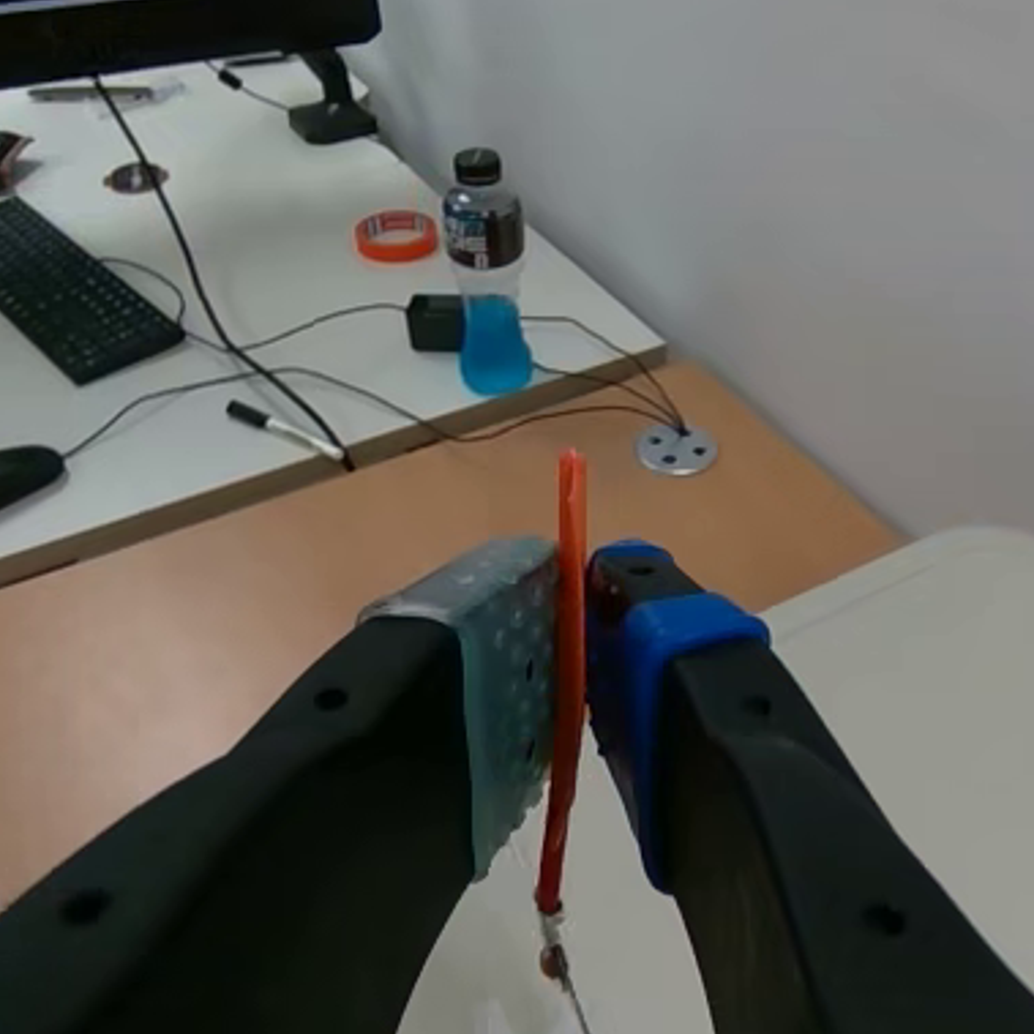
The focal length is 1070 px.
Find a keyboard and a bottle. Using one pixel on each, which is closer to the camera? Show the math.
Keyboard: at (83, 317), depth ≈ 103.7 cm
Bottle: at (484, 214), depth ≈ 88.3 cm
Comparison: 88.3 < 103.7
Answer: bottle
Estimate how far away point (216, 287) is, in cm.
111.2
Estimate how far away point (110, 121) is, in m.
1.41
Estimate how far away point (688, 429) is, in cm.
98.5
